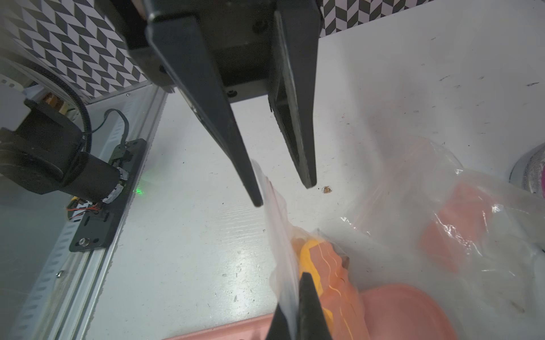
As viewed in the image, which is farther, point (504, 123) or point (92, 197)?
point (92, 197)

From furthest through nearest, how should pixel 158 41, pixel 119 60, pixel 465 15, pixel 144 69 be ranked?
1. pixel 119 60
2. pixel 465 15
3. pixel 144 69
4. pixel 158 41

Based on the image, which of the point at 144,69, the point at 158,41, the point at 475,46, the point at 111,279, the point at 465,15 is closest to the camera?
the point at 158,41

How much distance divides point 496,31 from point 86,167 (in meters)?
0.701

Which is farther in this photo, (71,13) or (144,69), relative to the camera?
(71,13)

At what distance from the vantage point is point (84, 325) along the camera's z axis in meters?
0.251

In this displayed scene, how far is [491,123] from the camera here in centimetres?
24.1

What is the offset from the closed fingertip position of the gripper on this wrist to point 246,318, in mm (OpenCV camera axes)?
(-43, 93, 112)

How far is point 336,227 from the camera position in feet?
0.741

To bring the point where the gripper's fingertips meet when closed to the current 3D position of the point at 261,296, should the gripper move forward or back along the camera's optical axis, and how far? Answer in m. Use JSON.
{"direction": "forward", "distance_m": 0.119}

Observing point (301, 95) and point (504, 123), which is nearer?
point (301, 95)

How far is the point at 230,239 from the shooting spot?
0.833 feet

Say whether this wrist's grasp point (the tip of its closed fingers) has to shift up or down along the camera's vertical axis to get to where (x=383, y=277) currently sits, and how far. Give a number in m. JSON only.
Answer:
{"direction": "down", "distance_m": 0.045}

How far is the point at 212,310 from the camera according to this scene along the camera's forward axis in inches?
8.58

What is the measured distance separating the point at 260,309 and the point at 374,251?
0.137 metres

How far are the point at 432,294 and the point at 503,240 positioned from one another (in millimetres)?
84

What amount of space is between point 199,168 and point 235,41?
10.28 inches

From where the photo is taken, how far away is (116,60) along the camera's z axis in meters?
0.509

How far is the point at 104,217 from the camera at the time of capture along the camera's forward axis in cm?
32.1

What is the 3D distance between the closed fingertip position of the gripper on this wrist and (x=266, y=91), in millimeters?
114

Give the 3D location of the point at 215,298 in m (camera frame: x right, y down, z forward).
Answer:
(-0.078, 0.135, 0.224)

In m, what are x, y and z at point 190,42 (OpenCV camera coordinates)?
(-0.039, -0.054, 0.082)

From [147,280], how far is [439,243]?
1.153 ft

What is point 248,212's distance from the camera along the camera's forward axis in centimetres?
26.8

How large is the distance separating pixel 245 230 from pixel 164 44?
21.4 cm

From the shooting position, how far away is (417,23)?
37.3 cm

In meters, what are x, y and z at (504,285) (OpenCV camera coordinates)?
(0.194, 0.089, 0.165)
